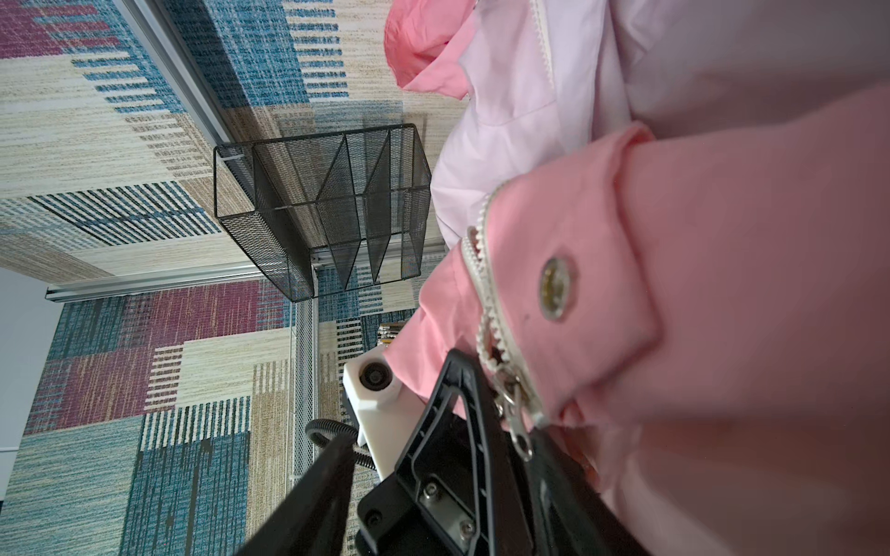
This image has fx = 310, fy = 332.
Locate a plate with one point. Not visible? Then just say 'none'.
none
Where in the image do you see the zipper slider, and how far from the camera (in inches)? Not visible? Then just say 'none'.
(515, 413), 4.6 inches
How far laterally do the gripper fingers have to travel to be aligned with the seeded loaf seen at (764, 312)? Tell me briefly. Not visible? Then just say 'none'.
none
